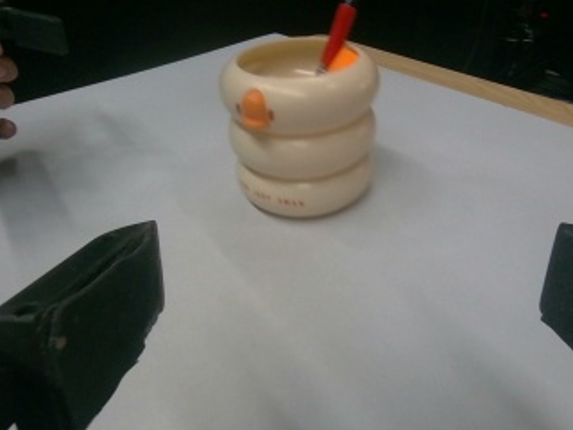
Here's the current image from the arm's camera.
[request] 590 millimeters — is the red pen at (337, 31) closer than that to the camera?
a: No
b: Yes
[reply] b: Yes
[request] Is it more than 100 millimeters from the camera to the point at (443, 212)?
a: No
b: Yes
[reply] b: Yes
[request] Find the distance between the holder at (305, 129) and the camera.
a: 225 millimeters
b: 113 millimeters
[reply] a: 225 millimeters
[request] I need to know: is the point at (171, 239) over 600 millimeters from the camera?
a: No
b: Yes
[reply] a: No
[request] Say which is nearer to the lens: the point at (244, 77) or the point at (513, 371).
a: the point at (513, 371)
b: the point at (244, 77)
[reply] a: the point at (513, 371)
